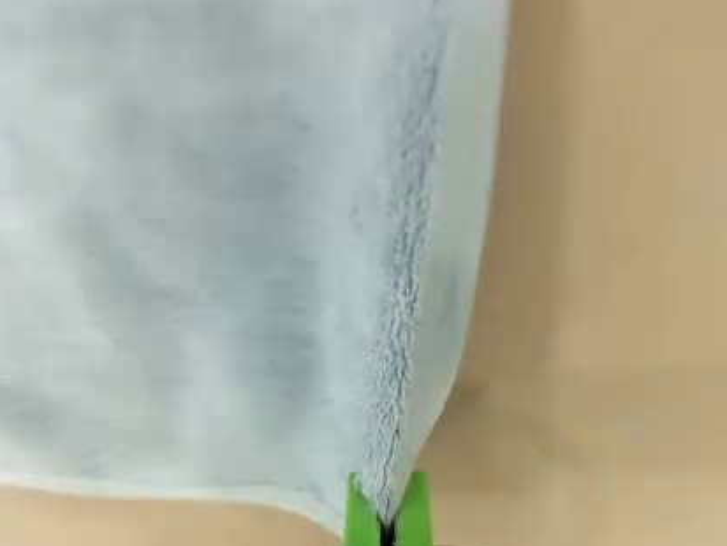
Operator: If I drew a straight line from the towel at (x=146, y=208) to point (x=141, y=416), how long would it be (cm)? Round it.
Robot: Approximately 7 cm.
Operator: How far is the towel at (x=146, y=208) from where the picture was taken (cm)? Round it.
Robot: Approximately 17 cm.
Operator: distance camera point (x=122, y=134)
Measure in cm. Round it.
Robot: Approximately 17 cm.
